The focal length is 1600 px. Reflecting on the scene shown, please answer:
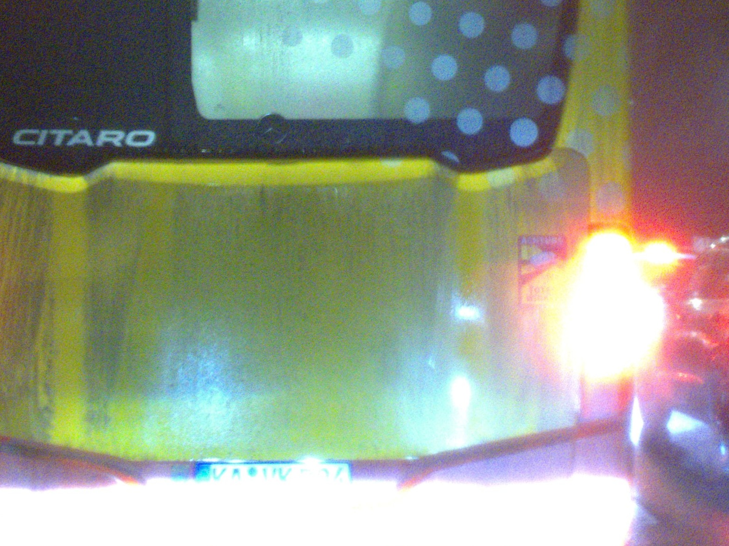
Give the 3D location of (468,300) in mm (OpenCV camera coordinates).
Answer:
(349, 93, 5374)

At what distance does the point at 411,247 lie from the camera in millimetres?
5362

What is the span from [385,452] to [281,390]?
408 millimetres

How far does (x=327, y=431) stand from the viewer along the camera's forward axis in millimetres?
5376

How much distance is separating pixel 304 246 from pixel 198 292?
39 centimetres

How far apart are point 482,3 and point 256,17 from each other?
29.8 inches

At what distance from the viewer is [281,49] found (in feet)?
17.6

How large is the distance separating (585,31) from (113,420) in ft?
6.73

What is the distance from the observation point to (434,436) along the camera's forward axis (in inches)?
211

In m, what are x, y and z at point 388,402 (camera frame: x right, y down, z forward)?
(0.08, 0.43, 5.37)

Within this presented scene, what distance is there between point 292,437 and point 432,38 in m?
1.42

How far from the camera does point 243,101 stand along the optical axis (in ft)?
17.7

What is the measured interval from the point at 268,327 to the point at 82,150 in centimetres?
86

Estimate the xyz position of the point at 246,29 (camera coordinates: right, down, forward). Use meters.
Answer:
(-0.39, -0.81, 5.35)

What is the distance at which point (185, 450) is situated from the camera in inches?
212

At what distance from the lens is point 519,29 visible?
17.7 ft

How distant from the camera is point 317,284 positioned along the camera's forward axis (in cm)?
538

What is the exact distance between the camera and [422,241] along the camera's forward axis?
211 inches
